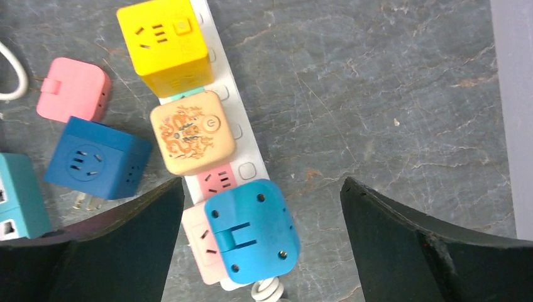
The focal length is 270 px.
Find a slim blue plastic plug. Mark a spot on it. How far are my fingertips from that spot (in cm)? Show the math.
Where the fingertips would meet: at (262, 182), depth ≈ 15.0 cm
Slim blue plastic plug: at (247, 211), depth ≈ 18.3 cm
Ahead = object depth - fingertip depth = 18.3 - 15.0 = 3.3 cm
Right of the fingertips ≈ -1.0 cm
Down from the fingertips ≈ 2.3 cm
Straight-line distance = √(ahead² + right² + down²) = √(3.3² + (-1.0)² + 2.3²) = 4.1 cm
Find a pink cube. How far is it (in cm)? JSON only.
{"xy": [76, 84], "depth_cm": 27.3}
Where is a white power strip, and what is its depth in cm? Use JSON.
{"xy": [249, 169], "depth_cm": 26.8}
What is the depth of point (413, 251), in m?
0.077
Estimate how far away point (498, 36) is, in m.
0.360
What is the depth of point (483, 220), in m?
0.328
